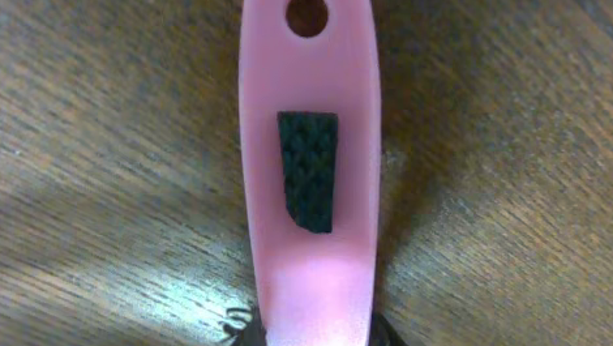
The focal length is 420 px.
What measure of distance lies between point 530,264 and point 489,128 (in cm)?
3.7

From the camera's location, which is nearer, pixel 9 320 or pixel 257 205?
pixel 257 205

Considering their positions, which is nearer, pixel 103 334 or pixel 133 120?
pixel 133 120

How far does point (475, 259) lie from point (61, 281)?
0.290ft

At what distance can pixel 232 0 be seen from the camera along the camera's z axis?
0.066m

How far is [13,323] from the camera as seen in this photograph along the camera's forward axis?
0.094 meters

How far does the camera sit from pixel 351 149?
0.217 ft

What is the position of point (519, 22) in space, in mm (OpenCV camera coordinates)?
(35, -25, 69)

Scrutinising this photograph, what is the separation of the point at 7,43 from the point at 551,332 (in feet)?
0.425

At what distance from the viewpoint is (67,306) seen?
0.093 metres

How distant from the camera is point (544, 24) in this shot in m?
0.069

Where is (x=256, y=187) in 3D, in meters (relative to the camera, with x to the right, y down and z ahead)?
(-0.008, 0.002, 0.069)

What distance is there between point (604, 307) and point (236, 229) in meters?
0.091

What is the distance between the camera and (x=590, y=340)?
0.346 feet

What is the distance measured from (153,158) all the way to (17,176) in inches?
0.98

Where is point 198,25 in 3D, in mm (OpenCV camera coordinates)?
(-17, -23, 67)

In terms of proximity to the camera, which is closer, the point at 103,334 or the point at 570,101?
the point at 570,101

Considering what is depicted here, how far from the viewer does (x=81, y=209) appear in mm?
82

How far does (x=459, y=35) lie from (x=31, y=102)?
0.236 feet

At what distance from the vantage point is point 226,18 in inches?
2.63

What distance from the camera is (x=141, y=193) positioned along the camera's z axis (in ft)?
0.265
